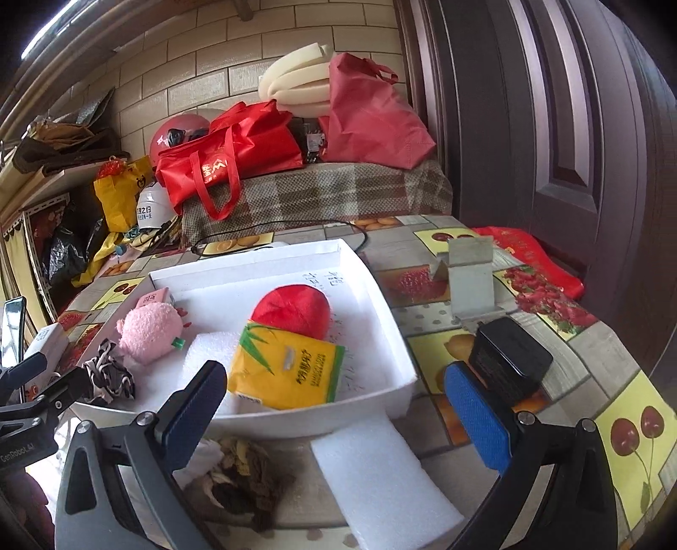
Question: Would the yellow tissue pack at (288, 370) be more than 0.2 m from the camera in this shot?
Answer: No.

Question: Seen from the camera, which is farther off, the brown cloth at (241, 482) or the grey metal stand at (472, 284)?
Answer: Of the brown cloth at (241, 482) and the grey metal stand at (472, 284), the camera is farther from the grey metal stand.

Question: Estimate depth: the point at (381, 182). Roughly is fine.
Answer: From the viewpoint of this photo, the point at (381, 182) is 0.58 m away.

